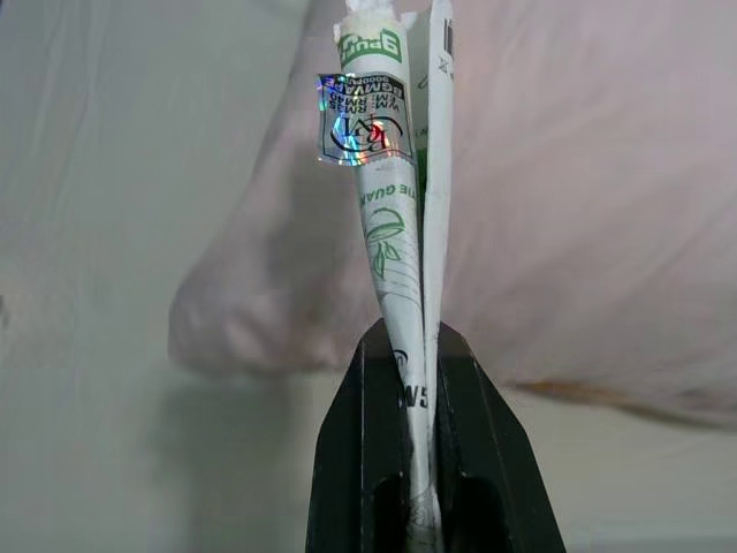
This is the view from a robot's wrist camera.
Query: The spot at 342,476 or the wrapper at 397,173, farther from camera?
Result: The wrapper at 397,173.
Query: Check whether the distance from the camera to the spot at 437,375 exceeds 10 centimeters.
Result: No.
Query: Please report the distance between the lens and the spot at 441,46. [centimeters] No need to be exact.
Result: Around 11 centimeters.
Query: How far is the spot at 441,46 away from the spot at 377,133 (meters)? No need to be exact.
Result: Around 0.03 meters.
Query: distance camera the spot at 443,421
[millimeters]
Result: Around 73 millimeters.
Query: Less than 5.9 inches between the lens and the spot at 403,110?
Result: Yes.
